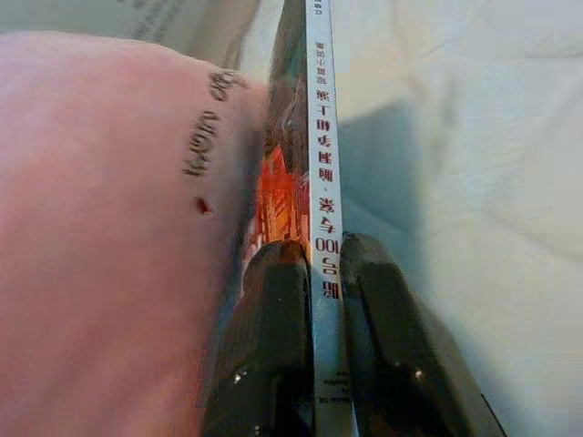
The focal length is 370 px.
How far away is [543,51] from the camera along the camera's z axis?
6.94 inches

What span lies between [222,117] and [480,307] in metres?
0.192

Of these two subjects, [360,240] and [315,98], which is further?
[315,98]

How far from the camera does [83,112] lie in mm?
197

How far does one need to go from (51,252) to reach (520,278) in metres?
0.183

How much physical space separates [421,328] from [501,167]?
0.121 metres

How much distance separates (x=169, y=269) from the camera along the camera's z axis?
0.187m

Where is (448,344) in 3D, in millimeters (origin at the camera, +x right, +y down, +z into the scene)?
(27, 22, 63)

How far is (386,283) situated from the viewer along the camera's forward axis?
0.233 feet

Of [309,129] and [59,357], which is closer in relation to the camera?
[309,129]

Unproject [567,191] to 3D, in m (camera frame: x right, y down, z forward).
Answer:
(0.101, -0.009, 0.135)

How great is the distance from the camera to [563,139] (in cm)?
14.6

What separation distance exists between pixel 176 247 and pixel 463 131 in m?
0.155

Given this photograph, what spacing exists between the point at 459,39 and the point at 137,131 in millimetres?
196

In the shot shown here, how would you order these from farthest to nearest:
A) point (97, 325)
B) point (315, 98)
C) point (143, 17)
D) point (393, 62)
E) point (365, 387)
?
1. point (143, 17)
2. point (393, 62)
3. point (97, 325)
4. point (315, 98)
5. point (365, 387)

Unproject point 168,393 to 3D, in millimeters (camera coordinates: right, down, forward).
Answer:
(-56, 81, 169)

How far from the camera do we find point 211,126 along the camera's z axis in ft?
0.787

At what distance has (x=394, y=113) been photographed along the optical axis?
21.9 cm

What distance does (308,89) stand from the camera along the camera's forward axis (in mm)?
110

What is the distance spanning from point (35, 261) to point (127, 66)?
0.138 meters

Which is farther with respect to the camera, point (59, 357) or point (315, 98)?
point (59, 357)

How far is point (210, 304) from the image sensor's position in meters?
0.203

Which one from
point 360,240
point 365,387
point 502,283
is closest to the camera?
point 365,387
